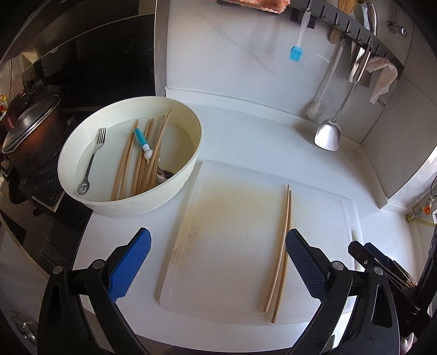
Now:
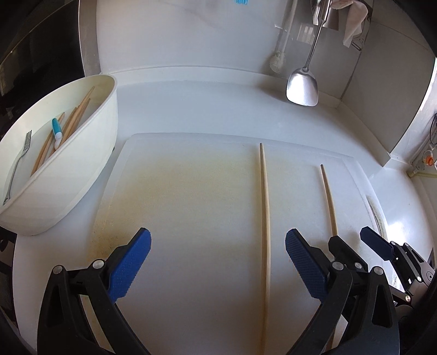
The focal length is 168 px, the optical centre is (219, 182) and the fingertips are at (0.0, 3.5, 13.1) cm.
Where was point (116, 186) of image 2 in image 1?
[198, 197]
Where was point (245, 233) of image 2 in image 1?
[269, 248]
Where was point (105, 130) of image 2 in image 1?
[192, 154]
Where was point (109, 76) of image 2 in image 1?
[186, 105]
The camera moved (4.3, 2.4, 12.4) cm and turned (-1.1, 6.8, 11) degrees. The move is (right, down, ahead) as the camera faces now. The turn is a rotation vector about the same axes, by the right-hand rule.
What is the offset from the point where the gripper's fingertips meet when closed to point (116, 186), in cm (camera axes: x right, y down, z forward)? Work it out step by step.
Same point in image 1: (198, 197)
Lens distortion: too large to triangulate
Depth by eye ≈ 14.9 cm
Right of the camera ≈ -10.6 cm
Down from the camera ≈ 0.4 cm
From the fingertips = (right, down, depth) - fingertips = (-10.6, 0.4, 14.9) - (0.0, 3.5, 13.1) = (-10.6, -3.1, 1.8) cm
Between the fingers? no
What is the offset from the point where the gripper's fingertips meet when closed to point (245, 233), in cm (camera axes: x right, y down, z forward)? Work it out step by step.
Same point in image 1: (269, 248)
Lens distortion: too large to triangulate
Depth by eye ≈ 13.7 cm
Right of the camera ≈ 2.3 cm
Down from the camera ≈ 4.3 cm
From the fingertips = (right, down, depth) - fingertips = (2.3, 4.3, 13.7) - (0.0, 3.5, 13.1) = (2.3, 0.8, 0.6) cm
Between the fingers? maybe
